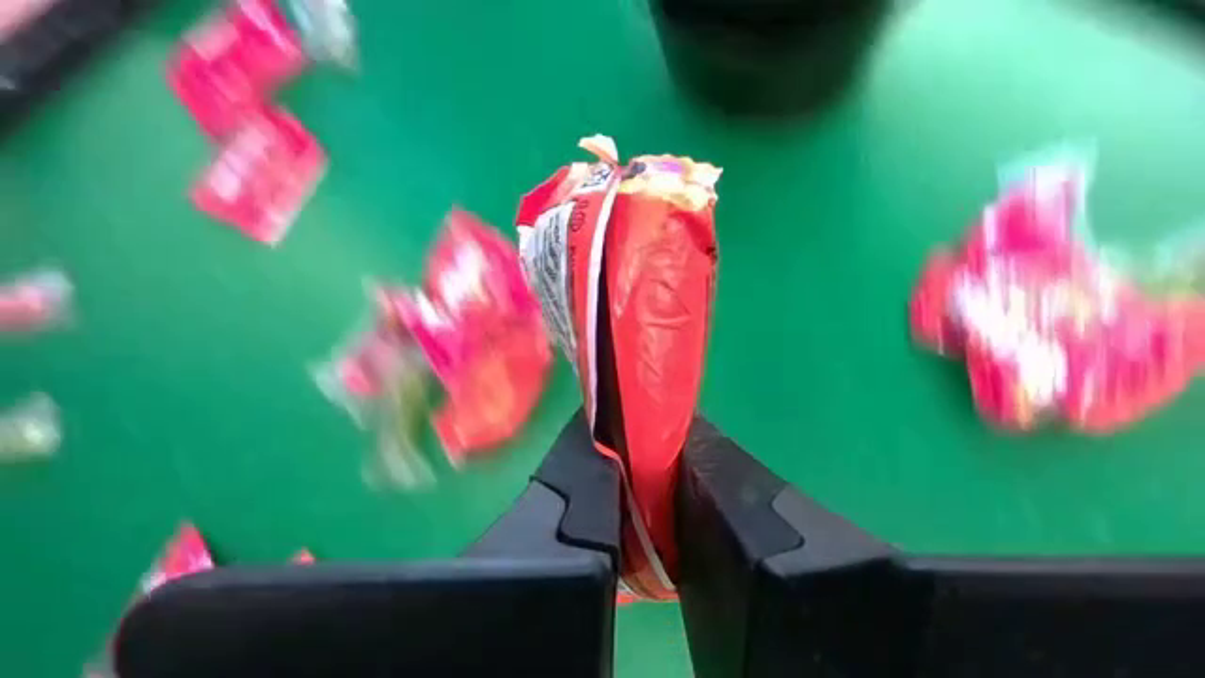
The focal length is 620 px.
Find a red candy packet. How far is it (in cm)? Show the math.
Pixel: (257, 185)
Endpoints: (231, 223), (298, 121)
Apparent size = √((298 - 231)² + (223 - 121)²) = 122 px
True size ≈ 7.9 cm
Distance from the camera = focal length · true size / apparent size = 620 · 7.9 / 122 = 40.1 cm
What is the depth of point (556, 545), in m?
0.06
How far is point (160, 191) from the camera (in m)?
0.40
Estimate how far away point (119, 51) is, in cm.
45.8
